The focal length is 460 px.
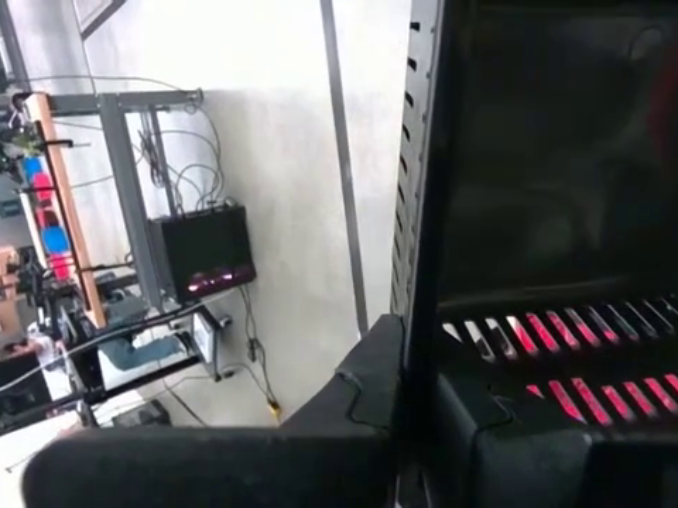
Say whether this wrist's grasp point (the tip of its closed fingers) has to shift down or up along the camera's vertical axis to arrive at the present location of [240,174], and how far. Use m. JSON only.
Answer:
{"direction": "up", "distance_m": 0.463}

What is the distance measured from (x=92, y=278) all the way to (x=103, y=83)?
76.56 inches

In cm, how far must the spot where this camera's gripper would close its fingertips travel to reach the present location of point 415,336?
2.5

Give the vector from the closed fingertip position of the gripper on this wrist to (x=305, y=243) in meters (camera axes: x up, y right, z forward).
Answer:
(0.072, -0.176, 2.176)

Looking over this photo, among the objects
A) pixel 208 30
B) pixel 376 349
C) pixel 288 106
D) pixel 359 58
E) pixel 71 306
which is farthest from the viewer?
pixel 71 306

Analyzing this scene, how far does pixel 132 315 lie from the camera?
3.07 meters

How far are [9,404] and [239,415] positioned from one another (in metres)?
1.45

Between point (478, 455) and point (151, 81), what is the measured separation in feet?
11.87

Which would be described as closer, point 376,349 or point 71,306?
point 376,349

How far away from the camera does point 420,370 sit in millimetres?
82

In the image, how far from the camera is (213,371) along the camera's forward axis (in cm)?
351.0

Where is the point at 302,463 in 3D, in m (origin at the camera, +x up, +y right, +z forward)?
(-0.016, -0.003, 0.034)

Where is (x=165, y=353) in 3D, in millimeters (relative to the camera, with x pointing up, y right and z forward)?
(-735, -1266, 3449)

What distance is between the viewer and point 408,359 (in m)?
0.08

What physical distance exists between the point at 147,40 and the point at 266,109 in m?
1.45

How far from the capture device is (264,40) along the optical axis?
2.10 m

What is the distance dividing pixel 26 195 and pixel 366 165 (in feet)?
6.91

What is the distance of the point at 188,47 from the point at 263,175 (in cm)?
95.2

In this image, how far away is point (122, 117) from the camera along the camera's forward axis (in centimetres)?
261.1

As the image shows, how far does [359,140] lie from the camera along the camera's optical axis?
1785 millimetres

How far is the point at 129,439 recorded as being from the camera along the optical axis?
0.04m

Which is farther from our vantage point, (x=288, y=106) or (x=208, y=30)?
(x=208, y=30)

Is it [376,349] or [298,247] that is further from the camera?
[298,247]

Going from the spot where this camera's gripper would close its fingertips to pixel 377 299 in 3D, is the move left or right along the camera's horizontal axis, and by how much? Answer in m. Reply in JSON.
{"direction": "right", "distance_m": 0.152}

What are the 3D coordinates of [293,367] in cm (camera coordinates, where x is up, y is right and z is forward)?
(-66.7, -26.3, 270.1)

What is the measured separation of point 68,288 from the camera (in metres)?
3.02

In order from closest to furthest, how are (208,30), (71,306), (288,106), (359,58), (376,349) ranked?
(376,349) → (359,58) → (288,106) → (208,30) → (71,306)
